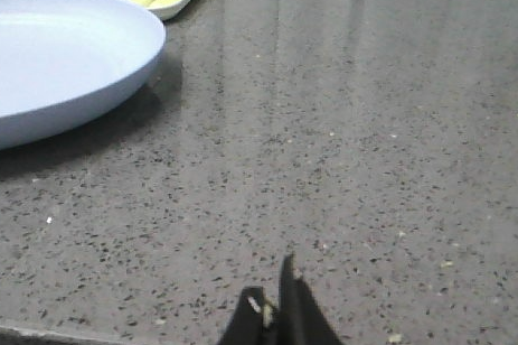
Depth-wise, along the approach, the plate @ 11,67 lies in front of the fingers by 268 mm.
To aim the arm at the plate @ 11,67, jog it 172 mm to the left and 10 mm up.
